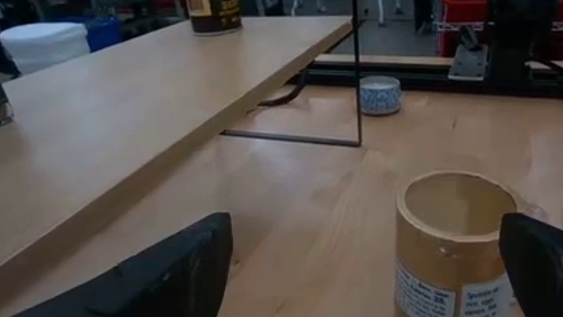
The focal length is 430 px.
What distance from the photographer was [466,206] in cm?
20.7

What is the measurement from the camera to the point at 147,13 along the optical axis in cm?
359.5

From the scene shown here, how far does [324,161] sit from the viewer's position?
0.481 meters

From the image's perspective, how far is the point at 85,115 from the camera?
0.251 metres

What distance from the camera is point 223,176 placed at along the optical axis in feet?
1.592

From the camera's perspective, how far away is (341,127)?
55.5 centimetres

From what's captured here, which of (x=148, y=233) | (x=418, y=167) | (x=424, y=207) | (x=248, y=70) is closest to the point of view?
(x=424, y=207)

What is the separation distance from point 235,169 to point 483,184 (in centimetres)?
32.9

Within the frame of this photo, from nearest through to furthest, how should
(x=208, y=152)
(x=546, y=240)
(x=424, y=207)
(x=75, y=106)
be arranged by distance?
(x=546, y=240), (x=424, y=207), (x=75, y=106), (x=208, y=152)

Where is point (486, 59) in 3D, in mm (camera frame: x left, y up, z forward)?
(-327, 158, 644)

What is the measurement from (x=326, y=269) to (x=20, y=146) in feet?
0.706

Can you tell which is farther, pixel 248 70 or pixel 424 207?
pixel 248 70

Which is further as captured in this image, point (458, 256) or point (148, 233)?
point (148, 233)

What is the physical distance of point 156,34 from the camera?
1.438 feet

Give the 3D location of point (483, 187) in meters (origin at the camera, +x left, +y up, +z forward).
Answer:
(-0.101, -0.015, 0.202)

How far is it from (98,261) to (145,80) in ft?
0.567

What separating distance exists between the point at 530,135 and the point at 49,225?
1.613 ft

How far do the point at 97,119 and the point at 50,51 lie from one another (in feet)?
8.071

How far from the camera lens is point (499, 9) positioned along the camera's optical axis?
0.536 m

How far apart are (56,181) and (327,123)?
1.388 ft

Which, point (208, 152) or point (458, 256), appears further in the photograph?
point (208, 152)

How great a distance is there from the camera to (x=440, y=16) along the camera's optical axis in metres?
1.825

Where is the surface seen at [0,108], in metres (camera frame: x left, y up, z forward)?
(0.153, 0.028, 0.249)
